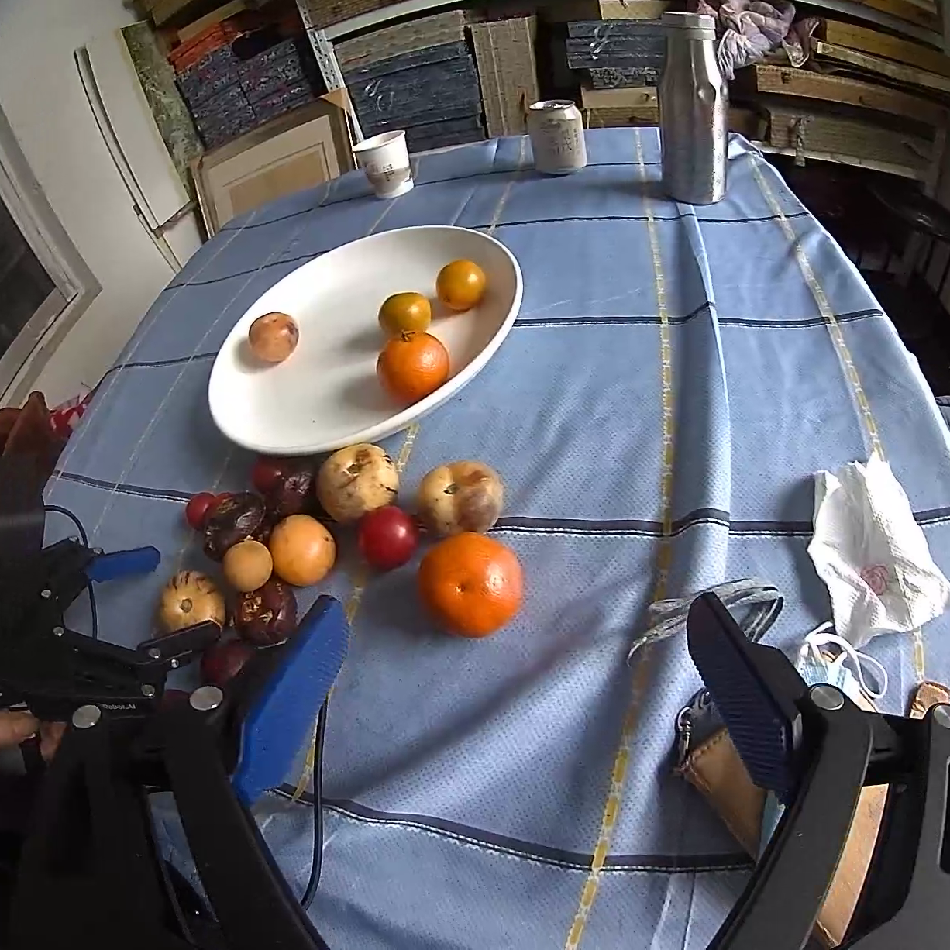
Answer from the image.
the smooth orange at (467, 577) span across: 4.5 cm.
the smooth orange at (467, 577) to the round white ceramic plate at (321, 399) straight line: 19.8 cm.
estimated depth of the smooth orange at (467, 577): 19.6 cm.
